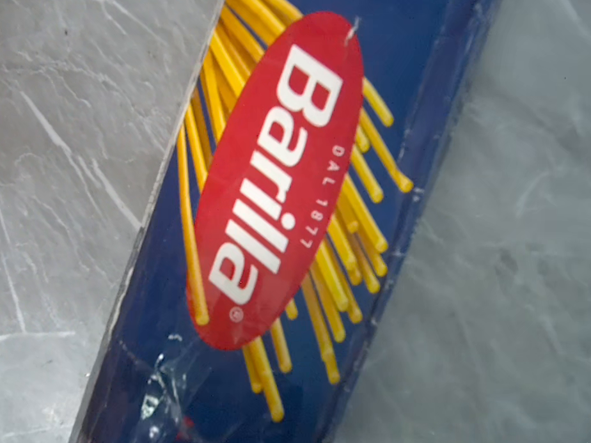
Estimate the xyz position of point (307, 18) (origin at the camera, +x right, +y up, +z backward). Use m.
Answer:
(0.002, 0.049, -0.117)

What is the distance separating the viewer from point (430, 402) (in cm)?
14.7

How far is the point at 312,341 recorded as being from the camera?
111 mm

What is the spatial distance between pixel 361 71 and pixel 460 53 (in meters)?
0.027

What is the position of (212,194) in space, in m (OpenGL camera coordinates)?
(-0.022, 0.006, -0.110)

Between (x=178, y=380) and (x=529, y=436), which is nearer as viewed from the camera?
(x=178, y=380)

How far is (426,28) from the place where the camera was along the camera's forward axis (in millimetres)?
123

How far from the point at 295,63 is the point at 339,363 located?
0.073 metres

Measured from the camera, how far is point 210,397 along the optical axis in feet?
0.338

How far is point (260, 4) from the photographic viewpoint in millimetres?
119

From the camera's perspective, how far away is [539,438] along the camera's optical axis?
0.479 feet

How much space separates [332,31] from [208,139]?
0.133ft

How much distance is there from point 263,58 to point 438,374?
10.5cm

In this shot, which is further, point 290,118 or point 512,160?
point 512,160

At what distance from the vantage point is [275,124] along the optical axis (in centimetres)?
11.2

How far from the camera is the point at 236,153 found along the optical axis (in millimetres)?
111

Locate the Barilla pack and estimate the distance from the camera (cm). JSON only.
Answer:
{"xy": [293, 170], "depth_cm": 11.1}

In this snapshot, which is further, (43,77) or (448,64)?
(43,77)
